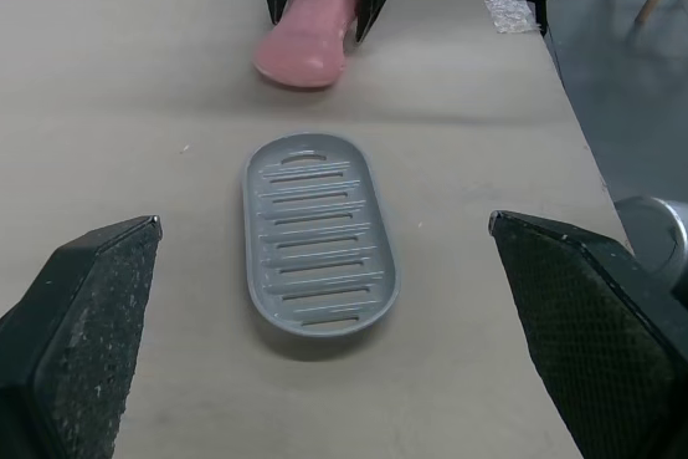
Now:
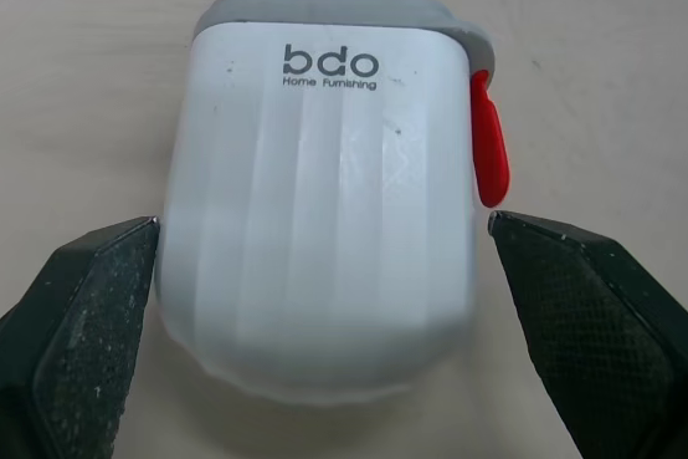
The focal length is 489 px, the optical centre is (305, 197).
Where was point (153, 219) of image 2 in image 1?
on the gripper
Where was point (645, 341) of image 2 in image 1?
on the gripper
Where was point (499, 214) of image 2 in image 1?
on the gripper
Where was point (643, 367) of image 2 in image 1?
on the gripper
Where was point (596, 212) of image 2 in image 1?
out of view
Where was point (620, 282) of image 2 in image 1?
on the gripper
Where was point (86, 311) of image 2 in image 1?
on the gripper
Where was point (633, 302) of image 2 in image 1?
on the gripper
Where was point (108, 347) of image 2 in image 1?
on the gripper
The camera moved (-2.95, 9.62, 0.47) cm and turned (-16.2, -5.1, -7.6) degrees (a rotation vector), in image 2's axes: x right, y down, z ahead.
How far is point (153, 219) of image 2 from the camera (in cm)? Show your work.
Match in image 1: it moves with the camera, so can't triangulate
Estimated depth ≈ 9.7 cm
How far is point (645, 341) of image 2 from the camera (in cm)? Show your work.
Match in image 1: it moves with the camera, so can't triangulate
Estimated depth ≈ 6.0 cm
